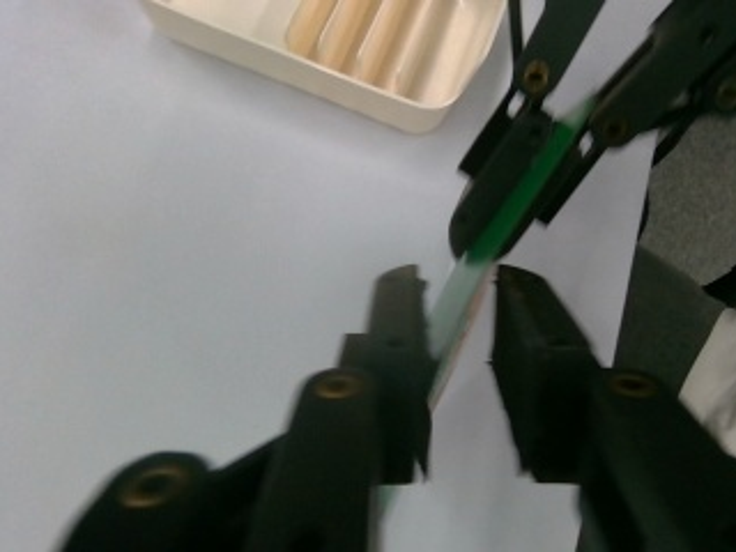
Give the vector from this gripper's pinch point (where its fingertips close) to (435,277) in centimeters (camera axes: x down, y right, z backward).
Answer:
(-0.7, 2.8, -22.9)

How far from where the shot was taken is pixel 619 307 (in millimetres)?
349

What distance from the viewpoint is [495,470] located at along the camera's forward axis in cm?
31.8

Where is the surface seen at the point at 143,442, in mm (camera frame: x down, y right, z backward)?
(98, -131, -303)

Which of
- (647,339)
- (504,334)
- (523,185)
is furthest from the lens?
(647,339)

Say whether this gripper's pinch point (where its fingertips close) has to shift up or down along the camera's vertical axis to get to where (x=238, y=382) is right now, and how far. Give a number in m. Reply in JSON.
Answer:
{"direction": "down", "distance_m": 0.058}

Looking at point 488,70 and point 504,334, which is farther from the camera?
point 488,70

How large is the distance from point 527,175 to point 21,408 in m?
0.31

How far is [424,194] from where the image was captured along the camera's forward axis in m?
0.35

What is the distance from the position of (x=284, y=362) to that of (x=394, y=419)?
24.8cm

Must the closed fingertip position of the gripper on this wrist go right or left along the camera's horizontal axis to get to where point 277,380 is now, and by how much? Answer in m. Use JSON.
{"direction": "left", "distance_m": 0.075}

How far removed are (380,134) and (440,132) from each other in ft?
0.14

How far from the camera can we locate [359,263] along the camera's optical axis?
1.108 feet

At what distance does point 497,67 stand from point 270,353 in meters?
0.27

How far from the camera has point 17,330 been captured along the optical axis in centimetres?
31.0

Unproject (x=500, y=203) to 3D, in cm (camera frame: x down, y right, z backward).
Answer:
(-2.0, 3.7, -13.5)

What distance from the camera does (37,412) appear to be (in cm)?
30.2

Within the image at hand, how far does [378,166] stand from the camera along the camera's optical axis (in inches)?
13.91

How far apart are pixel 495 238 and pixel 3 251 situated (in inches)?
12.34

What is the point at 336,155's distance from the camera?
353 mm

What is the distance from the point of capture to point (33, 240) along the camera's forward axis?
322 mm

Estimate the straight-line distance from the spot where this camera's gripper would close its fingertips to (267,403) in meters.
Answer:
0.23

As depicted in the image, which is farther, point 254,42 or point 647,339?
point 647,339

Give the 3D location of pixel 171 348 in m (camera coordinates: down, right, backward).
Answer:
(0.044, -0.119, -0.316)

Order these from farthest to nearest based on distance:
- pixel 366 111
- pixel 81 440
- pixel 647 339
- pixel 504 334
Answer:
pixel 647 339
pixel 366 111
pixel 81 440
pixel 504 334

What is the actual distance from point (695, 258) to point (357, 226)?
3.649ft
